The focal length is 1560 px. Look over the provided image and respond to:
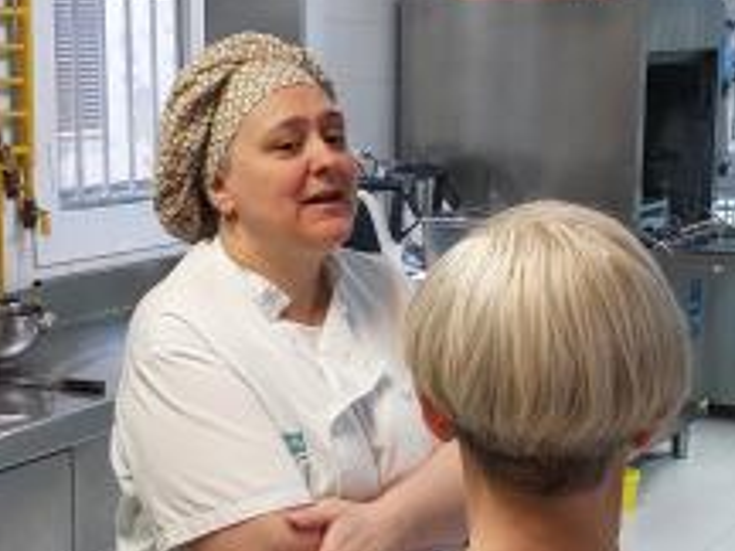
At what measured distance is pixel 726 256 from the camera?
533cm

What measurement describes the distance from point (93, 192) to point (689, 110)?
2.51m

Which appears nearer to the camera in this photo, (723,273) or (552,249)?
(552,249)

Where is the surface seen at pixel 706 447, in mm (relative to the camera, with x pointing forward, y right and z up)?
(5727, 1266, -642)

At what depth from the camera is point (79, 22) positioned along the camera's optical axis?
392 centimetres

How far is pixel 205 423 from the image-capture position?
1.49 m

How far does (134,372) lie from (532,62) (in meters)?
3.71

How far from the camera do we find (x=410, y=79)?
17.2 feet

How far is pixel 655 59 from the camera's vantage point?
17.1ft

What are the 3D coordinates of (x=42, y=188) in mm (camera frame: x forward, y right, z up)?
(3781, -767, 203)

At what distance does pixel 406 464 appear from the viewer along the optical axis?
5.26 ft

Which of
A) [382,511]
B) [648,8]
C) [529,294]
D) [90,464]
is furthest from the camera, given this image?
[648,8]

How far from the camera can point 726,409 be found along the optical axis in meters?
6.23

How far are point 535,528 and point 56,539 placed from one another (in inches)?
86.9

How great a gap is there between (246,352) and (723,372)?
15.2 feet

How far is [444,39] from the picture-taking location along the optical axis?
516 cm

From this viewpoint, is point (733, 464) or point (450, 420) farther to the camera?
point (733, 464)

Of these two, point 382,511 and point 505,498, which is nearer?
point 505,498

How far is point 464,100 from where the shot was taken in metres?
5.20

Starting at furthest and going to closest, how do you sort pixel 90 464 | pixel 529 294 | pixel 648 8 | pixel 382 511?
pixel 648 8
pixel 90 464
pixel 382 511
pixel 529 294

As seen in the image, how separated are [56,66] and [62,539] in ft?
4.30

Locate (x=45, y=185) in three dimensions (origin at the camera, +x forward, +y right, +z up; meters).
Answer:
(3.79, -0.76, 0.21)

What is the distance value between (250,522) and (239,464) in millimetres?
57
